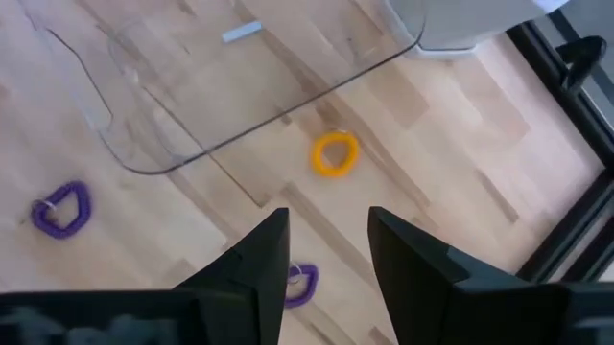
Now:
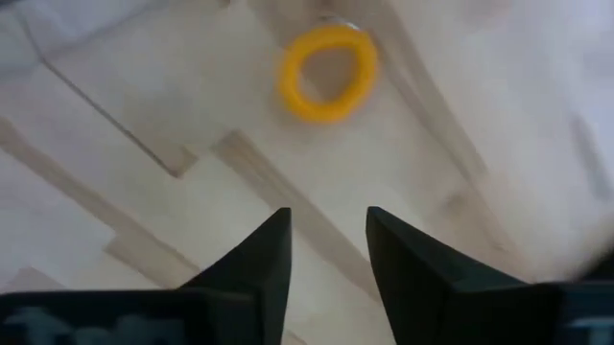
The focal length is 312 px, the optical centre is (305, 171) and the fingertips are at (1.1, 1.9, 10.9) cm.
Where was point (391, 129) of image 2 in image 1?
[371, 180]
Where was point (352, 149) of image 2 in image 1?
[351, 191]
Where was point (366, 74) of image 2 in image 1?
[354, 152]
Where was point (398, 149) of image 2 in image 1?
[376, 191]
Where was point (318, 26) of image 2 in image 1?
[329, 132]
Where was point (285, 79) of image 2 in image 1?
[314, 156]
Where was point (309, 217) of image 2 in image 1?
[331, 232]
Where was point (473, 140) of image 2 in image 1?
[419, 185]
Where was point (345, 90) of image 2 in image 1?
[344, 161]
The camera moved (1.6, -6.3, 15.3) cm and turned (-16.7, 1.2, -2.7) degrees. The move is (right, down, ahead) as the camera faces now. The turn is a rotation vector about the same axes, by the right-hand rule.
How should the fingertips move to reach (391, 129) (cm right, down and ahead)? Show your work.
Same point in image 1: (371, 180)
Lens distortion: small
Without the rotation = (371, 180) rotated by (16.7, -1.2, 2.7) degrees = (368, 90)
Disparity in y = 90 − 129 = -39 px
Pixels from centre = 90 − 171 = -81 px
Depth = (focal length × move down − pixels from centre × move ahead) ÷ disparity = (312 × (-6.3) − (-81) × 15.3) ÷ (-39) = (-1965.6 − (-1239.3)) ÷ (-39) = -726.3 ÷ (-39) = 18.6 cm
Right of the camera = (x − centre x) × depth ÷ focal length = (391 − 305) × 18.6 ÷ 312 = 5.1 cm
Down from the camera = (y − centre y) × depth ÷ focal length = (129 − 171) × 18.6 ÷ 312 = -2.5 cm
From the fingertips = (right, down, depth) − fingertips = (5.1, -2.5, 18.6) − (1.1, 1.9, 10.9) = (4.0, -4.4, 7.7) cm
Would closing now pinch that exact spot? no
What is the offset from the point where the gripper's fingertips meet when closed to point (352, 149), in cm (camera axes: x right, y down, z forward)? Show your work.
Same point in image 1: (351, 191)
Lens distortion: small
Without the rotation = (351, 191) rotated by (16.7, -1.2, 2.7) degrees = (346, 101)
Disparity in y = 101 − 149 = -48 px
Pixels from centre = 101 − 171 = -70 px
Depth = (focal length × move down − pixels from centre × move ahead) ÷ disparity = (312 × (-6.3) − (-70) × 15.3) ÷ (-48) = (-1965.6 − (-1071)) ÷ (-48) = -894.6 ÷ (-48) = 18.6 cm
Right of the camera = (x − centre x) × depth ÷ focal length = (352 − 305) × 18.6 ÷ 312 = 2.8 cm
Down from the camera = (y − centre y) × depth ÷ focal length = (149 − 171) × 18.6 ÷ 312 = -1.3 cm
From the fingertips = (right, down, depth) − fingertips = (2.8, -1.3, 18.6) − (1.1, 1.9, 10.9) = (1.7, -3.2, 7.7) cm
Would closing now pinch that exact spot? no
